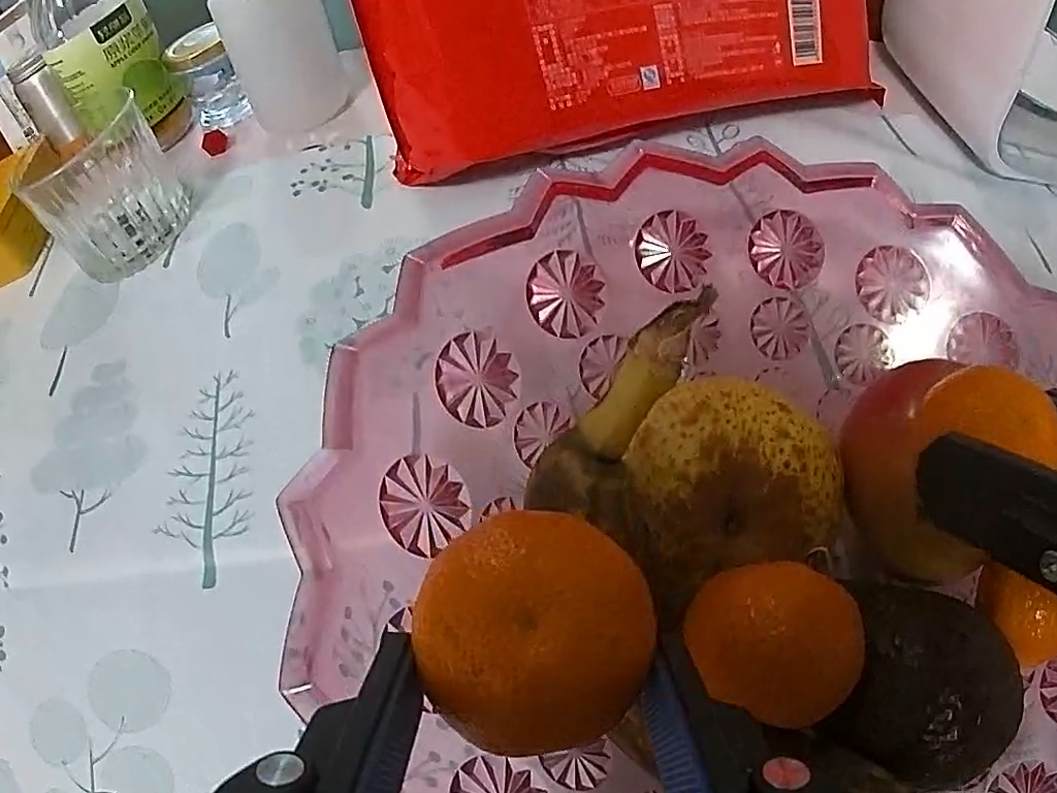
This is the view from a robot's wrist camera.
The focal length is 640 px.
What's the small orange fruit at [530, 613]'s width (inches)? Reply in plain English.

Looks like 1.7 inches.

Guess how far the small orange fruit at [530, 613] is from the lens. Give it in inches. Reply in plain English.

Around 4.1 inches.

